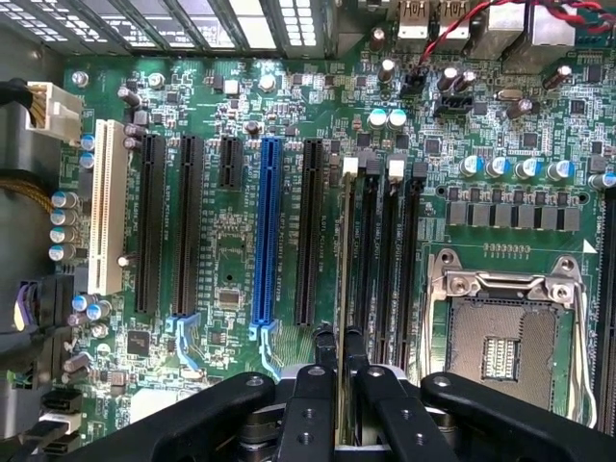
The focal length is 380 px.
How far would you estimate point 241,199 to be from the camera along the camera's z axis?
193 mm

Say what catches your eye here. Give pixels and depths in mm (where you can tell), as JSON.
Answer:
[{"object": "white latch", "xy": [349, 166], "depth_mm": 170}, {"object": "CPU socket", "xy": [504, 327], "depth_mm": 180}, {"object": "ram", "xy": [343, 278]}]

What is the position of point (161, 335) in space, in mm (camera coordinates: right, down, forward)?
(-76, 52, 198)

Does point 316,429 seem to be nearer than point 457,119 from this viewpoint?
Yes

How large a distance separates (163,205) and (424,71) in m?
0.141

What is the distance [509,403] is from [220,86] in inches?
7.11

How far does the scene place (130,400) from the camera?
19.9 centimetres

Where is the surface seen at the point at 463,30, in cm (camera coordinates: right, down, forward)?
(7.0, -9.2, 16.7)

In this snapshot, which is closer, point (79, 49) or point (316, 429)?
point (316, 429)

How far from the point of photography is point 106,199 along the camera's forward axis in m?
0.183

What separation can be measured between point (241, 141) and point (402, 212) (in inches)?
3.44

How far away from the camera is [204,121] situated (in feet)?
0.637

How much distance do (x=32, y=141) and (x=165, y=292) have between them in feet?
0.335

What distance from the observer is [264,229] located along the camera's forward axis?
0.600 ft

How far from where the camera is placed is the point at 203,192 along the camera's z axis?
0.194m

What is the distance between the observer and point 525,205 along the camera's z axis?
17.7 centimetres

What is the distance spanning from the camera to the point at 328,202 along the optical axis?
0.189 m
